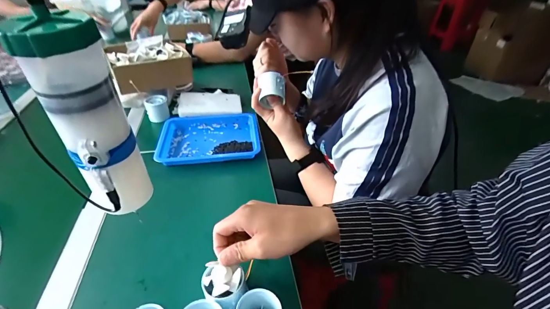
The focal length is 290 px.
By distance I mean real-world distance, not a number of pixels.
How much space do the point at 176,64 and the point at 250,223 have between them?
572mm

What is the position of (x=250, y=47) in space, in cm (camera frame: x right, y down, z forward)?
(-8.6, -37.5, 100.9)

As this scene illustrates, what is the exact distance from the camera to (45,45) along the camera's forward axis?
189 millimetres

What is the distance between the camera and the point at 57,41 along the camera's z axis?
19.2 cm

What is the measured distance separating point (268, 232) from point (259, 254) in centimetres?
2.7

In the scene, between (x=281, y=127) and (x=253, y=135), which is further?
(x=253, y=135)

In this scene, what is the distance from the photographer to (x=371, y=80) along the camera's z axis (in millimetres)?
446

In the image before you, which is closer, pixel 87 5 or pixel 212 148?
pixel 212 148

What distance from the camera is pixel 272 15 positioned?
1.478 feet

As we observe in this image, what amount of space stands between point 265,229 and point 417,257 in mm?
212

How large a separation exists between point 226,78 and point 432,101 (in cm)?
79.6

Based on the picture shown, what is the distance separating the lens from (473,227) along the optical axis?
36.0cm

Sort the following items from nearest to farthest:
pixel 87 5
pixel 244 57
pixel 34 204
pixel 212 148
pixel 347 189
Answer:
pixel 347 189
pixel 212 148
pixel 34 204
pixel 244 57
pixel 87 5

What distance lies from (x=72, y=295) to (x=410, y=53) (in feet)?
1.933

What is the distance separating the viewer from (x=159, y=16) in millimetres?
1301

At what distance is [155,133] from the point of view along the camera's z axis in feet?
2.572

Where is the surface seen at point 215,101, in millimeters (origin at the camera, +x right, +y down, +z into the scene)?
(-166, -149, 803)

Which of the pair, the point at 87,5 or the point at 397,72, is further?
the point at 87,5

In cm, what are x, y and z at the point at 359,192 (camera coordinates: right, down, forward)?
(14.1, 6.4, 47.8)

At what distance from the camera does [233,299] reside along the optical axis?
0.342 m

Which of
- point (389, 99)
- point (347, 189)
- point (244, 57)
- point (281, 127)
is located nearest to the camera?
point (389, 99)

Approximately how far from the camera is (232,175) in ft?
2.006

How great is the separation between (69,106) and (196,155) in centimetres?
41.4
